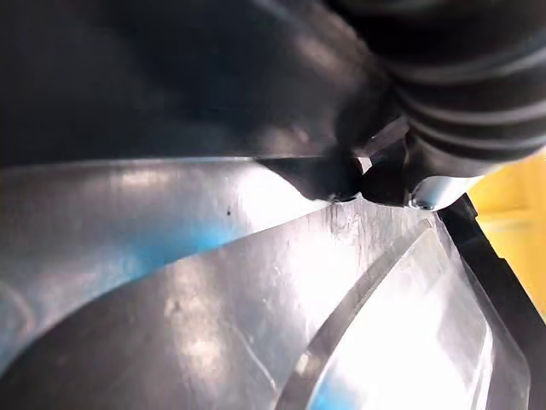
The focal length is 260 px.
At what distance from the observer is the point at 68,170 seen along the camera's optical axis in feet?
0.159

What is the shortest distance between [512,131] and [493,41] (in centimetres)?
2.4

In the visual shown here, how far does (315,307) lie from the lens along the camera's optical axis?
9.1 cm

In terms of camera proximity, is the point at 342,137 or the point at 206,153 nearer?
the point at 206,153

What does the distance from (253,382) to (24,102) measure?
0.244ft

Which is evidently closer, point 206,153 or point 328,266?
point 206,153

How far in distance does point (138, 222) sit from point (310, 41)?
0.191 ft

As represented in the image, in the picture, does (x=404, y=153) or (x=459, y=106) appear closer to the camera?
(x=459, y=106)

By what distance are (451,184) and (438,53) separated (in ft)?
0.139

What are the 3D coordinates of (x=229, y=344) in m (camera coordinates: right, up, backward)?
(-0.013, -0.033, -0.065)

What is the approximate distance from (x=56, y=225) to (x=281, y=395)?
7.1 cm

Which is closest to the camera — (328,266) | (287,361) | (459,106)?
(459,106)

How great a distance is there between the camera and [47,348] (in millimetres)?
47

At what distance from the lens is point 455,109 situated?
0.178 ft

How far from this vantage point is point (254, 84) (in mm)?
60

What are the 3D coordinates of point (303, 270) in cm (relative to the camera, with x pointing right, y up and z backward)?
(0.8, -2.0, -9.0)

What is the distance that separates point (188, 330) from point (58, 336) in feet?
0.078

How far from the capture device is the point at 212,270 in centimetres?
6.4

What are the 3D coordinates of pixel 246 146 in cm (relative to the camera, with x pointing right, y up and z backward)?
(-1.0, 1.9, -7.4)

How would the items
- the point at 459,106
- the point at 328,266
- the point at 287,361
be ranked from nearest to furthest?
1. the point at 459,106
2. the point at 287,361
3. the point at 328,266

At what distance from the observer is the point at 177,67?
0.165 ft

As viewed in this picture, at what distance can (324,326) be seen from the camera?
9.5cm

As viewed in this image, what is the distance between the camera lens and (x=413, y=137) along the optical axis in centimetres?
7.2
